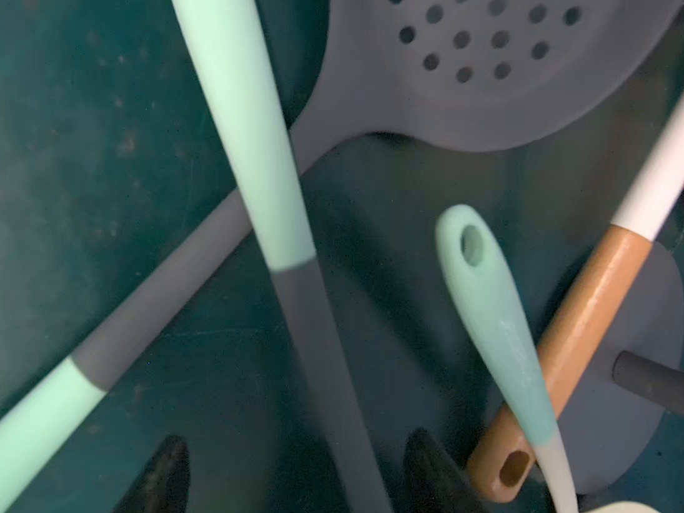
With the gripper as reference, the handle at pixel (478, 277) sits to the right.
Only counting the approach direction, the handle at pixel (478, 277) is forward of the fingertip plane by 56 millimetres.
